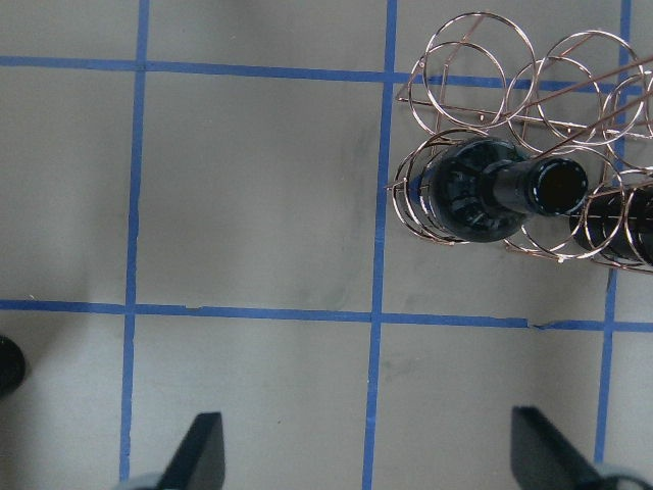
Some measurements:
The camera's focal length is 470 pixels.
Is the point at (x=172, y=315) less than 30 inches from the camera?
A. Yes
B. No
A
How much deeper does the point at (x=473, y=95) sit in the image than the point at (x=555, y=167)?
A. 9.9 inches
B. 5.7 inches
A
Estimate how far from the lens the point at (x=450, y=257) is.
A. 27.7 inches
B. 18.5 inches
B
